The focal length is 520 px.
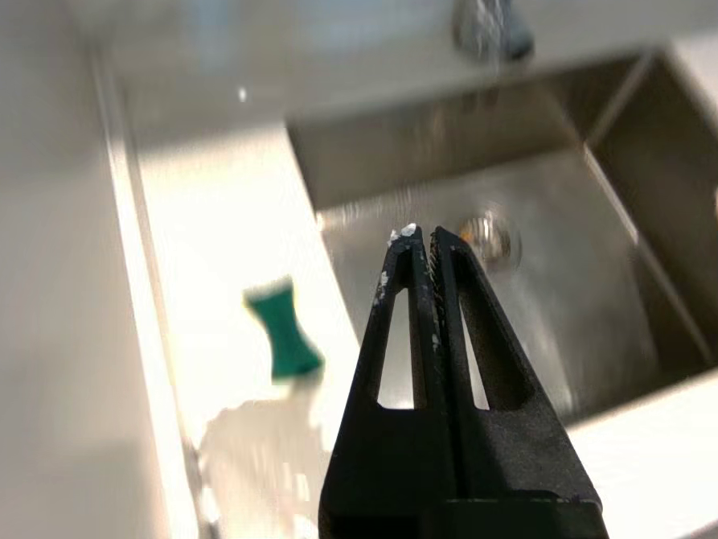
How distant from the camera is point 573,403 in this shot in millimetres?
656

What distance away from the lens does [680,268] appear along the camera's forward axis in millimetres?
713

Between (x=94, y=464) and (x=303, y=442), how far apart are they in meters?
0.173

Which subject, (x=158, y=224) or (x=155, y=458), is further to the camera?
(x=158, y=224)

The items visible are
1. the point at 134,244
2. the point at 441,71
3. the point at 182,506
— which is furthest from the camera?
the point at 441,71

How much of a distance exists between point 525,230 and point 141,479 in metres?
0.605

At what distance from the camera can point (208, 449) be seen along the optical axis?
1.377 ft

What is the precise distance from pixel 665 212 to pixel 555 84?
24.8 centimetres

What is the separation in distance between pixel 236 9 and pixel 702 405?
0.610 metres

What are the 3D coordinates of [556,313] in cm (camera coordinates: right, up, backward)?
(27.4, -6.0, -71.1)

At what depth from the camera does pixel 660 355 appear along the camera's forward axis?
68.8 centimetres

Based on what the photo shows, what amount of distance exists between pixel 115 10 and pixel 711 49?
27.63 inches

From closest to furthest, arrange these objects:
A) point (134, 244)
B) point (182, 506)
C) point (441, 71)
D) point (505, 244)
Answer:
point (182, 506) → point (134, 244) → point (441, 71) → point (505, 244)

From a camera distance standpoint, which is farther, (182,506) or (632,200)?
(632,200)

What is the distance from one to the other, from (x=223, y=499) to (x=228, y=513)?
0.011 metres

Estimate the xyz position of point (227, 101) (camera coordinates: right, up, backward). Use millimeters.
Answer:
(-138, 178, -562)

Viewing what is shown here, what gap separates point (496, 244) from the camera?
74.9cm

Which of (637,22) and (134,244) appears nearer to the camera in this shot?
(134,244)

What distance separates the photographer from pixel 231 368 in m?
0.448

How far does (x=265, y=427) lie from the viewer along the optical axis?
0.429 m

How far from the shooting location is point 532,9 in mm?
647

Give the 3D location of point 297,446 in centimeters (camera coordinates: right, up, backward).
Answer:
(-4.8, -14.2, -42.4)

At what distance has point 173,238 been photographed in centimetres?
49.6
